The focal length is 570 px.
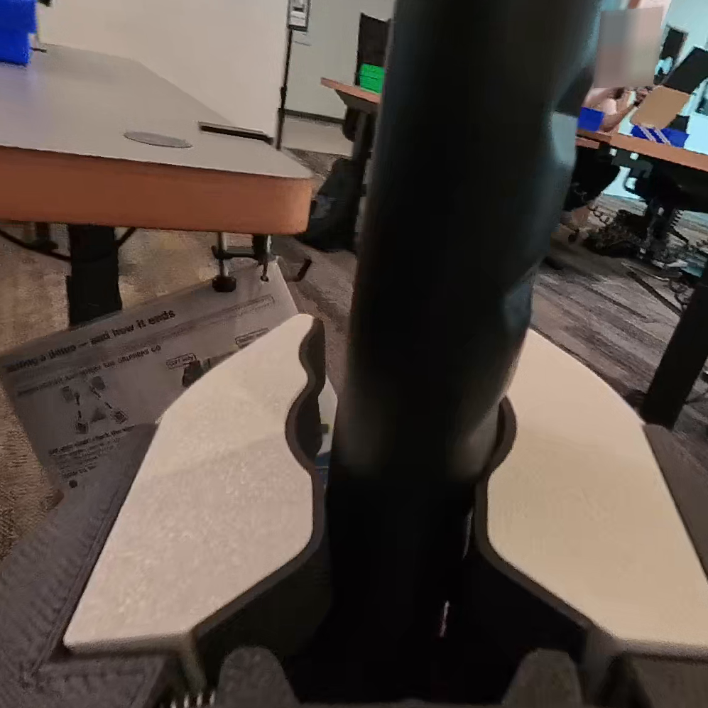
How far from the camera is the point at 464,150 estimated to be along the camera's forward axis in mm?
62

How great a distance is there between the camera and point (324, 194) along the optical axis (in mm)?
2741

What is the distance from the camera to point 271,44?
4.778 m

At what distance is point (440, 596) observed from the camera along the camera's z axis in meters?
0.092

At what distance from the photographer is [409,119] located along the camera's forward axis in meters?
0.064

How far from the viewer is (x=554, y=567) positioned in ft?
0.223
